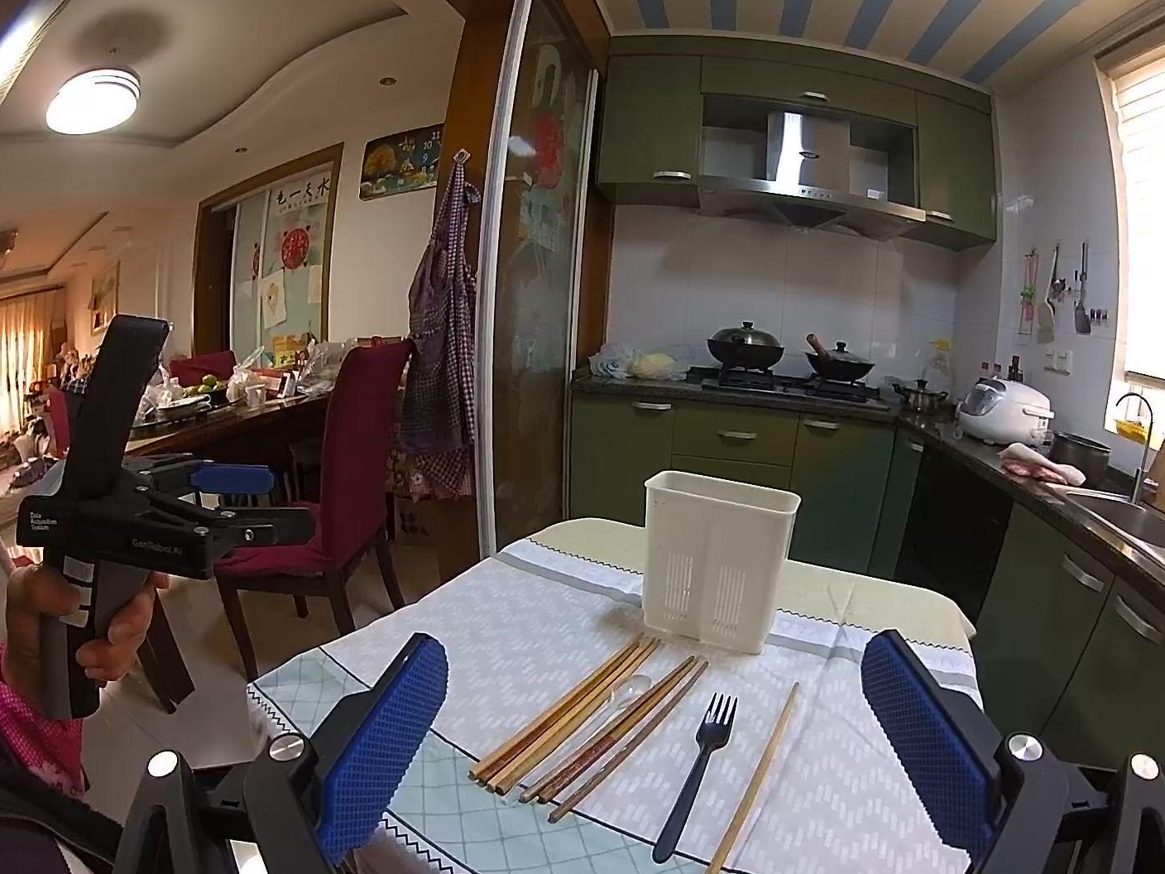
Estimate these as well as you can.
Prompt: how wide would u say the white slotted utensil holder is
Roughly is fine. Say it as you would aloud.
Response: One hundred thirty-four millimetres

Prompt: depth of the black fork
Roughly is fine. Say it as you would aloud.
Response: Three hundred forty-five millimetres

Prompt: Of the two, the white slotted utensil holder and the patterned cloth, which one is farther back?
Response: The white slotted utensil holder

